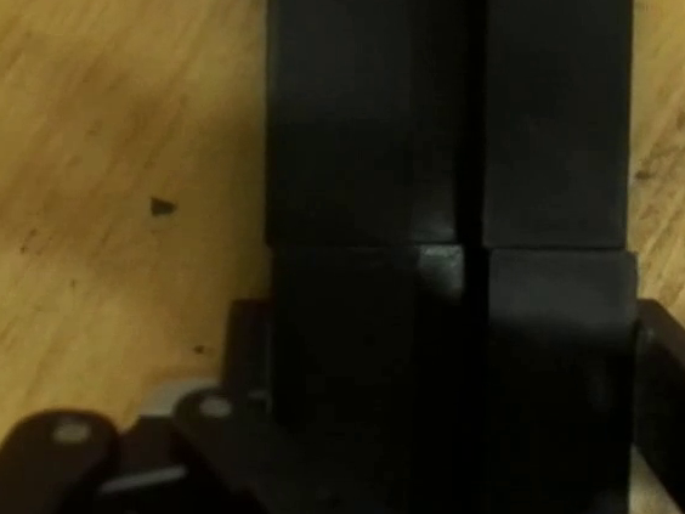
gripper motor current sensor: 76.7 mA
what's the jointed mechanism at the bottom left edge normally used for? It looks like part of the gripper's linkage, which is normally used to open and close the fingers to grasp things.
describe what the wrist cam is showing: A close-up of dark, blocky black parts with a vertical groove between them, over a light wood-grain surface, with parts of the gripper linkage at the lower edges.
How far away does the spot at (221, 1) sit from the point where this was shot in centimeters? 16.5 cm
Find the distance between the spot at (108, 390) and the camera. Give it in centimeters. 16.9 cm
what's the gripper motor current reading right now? The gripper motor current is 76.7 mA.
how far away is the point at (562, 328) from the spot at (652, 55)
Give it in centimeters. 5.8 cm
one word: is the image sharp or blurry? Blurry
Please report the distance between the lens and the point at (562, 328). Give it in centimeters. 15.6 cm
